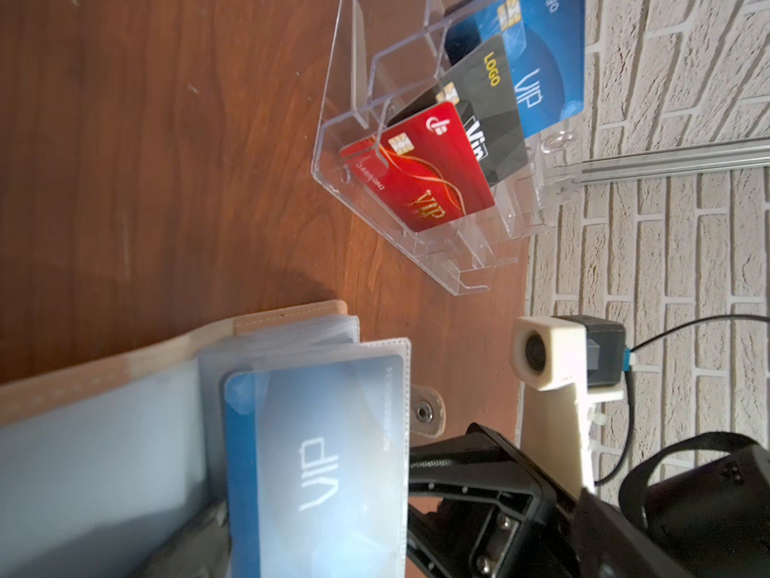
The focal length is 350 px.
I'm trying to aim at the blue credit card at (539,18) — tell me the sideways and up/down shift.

0.059 m to the right / 0.126 m up

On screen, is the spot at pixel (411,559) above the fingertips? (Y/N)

N

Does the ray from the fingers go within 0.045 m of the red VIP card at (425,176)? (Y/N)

N

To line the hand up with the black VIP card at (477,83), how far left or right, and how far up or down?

0.031 m to the right / 0.102 m up

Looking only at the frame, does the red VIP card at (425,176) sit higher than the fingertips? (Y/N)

Y

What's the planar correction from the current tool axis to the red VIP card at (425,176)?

0.011 m to the right / 0.064 m up

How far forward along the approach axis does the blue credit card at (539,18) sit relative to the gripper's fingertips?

about 0.128 m

